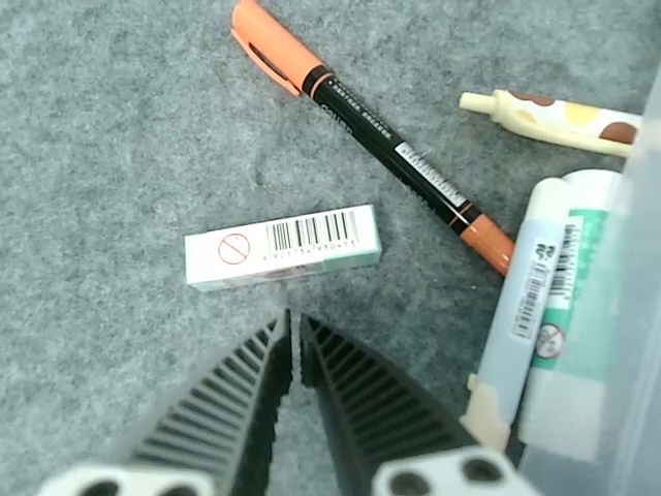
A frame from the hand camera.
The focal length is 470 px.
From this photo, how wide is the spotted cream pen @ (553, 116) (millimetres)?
around 12 millimetres
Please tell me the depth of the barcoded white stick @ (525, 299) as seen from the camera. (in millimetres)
around 131 millimetres
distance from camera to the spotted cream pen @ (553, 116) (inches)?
around 6 inches
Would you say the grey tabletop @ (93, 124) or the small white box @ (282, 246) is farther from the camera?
the grey tabletop
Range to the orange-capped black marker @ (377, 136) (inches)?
around 6 inches
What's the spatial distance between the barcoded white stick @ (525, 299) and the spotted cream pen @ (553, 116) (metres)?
around 0.06 metres
